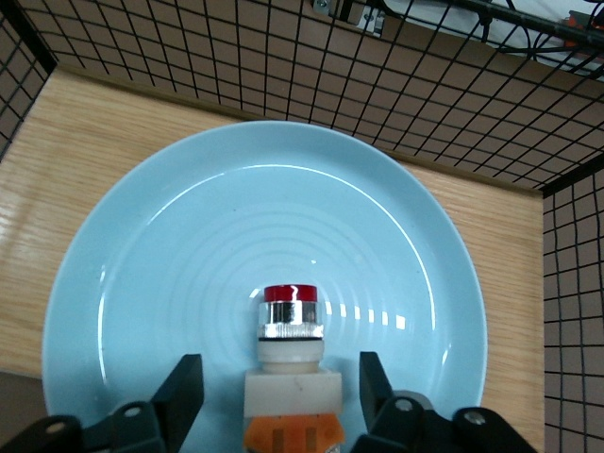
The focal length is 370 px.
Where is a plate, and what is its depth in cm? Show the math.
Pixel: (243, 208)
Endpoints: (53, 287), (479, 285)
Size in pixels = sqrt((479 - 53)^2 + (287 - 285)^2) = 426 px
Physical size: about 19.1 cm
Depth = focal length * physical size / size in pixels = 370 * 19.1 / 426 = 16.6 cm
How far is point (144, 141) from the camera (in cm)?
22.0
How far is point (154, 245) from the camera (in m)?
0.170
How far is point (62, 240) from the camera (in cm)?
19.8
